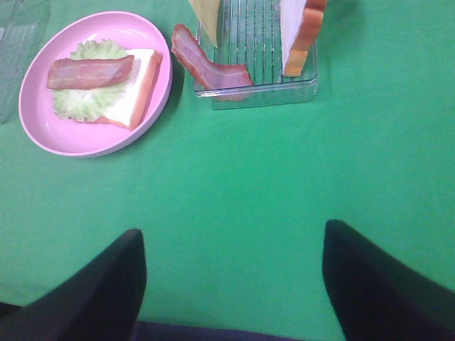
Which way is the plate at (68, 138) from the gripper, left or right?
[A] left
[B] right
[A]
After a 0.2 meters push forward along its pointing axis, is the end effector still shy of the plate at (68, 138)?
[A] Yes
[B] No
[A]
